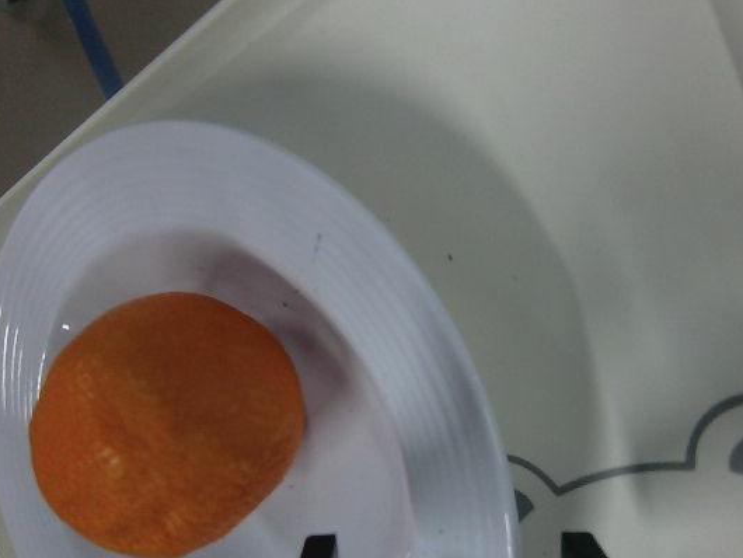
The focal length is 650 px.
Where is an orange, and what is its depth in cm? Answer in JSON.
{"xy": [167, 424], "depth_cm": 16.8}
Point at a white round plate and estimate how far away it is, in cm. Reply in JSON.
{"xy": [167, 206], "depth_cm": 19.3}
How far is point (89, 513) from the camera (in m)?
0.172
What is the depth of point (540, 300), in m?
0.172
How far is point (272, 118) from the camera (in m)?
0.203
